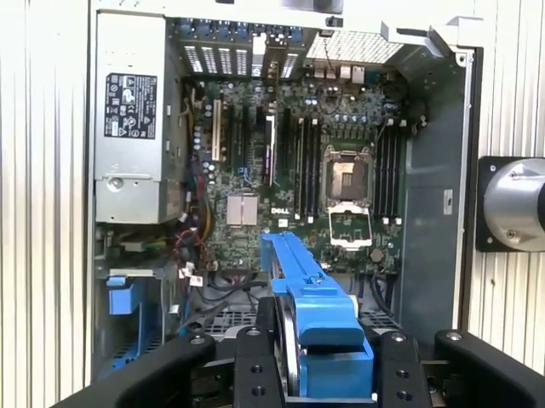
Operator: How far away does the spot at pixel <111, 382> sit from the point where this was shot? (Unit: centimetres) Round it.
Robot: About 8 cm.
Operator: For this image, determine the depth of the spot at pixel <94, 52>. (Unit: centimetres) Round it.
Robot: About 33 cm.
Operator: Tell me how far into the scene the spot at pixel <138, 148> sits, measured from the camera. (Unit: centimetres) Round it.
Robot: About 34 cm.
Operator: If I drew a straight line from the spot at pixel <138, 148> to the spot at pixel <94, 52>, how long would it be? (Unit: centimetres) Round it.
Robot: About 10 cm.
